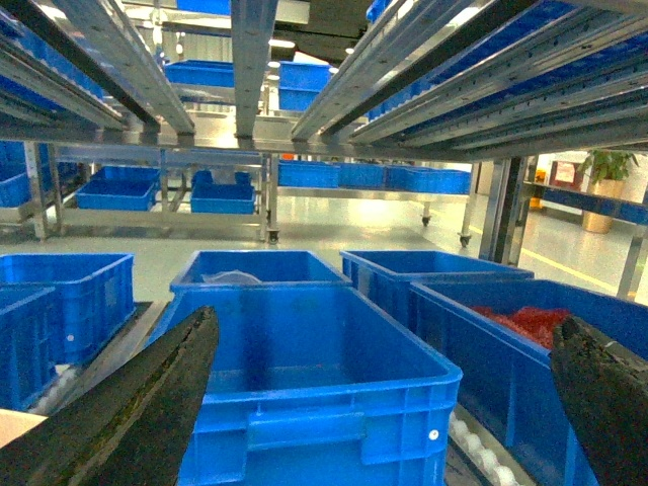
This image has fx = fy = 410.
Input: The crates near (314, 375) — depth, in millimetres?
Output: 746mm.
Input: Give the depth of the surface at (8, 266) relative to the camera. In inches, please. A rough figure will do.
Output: It's about 40in away.
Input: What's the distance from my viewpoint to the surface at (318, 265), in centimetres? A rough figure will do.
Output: Somewhere near 104cm.
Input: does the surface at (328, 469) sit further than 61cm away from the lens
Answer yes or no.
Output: No.
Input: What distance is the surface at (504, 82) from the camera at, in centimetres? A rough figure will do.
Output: About 52cm.
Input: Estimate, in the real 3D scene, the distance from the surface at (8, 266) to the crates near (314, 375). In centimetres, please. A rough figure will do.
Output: 85cm
